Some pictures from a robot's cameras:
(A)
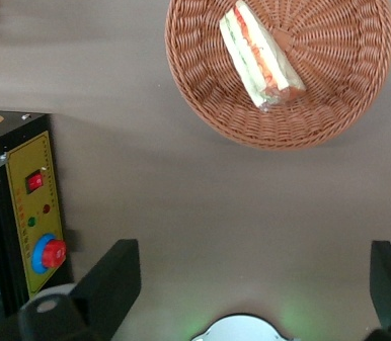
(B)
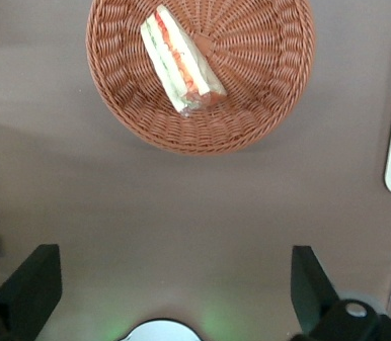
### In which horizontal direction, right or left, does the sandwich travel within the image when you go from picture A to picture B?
left

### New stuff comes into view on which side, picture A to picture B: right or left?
right

